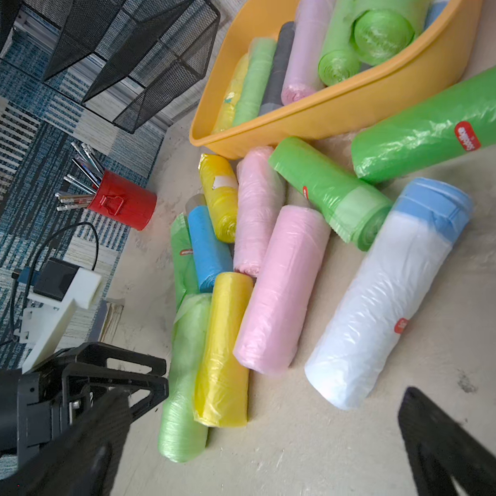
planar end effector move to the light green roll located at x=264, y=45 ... left 0.00 m, then up 0.15 m
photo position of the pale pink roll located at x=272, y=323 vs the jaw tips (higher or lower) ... higher
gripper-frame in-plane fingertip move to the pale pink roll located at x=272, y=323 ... right 0.01 m, then down 0.07 m
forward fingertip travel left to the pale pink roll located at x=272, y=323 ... 0.12 m
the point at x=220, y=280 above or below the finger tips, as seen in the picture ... above
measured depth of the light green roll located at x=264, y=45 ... 0.39 m
